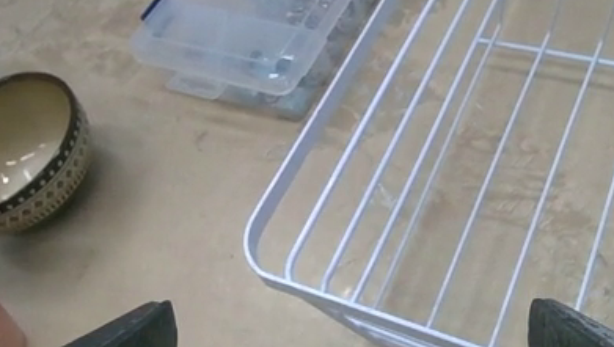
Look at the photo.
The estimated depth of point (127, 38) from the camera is 55.6 centimeters.
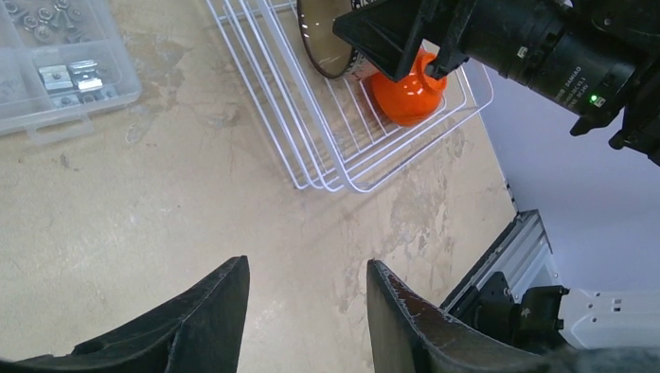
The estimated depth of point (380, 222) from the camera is 54.4 centimeters.
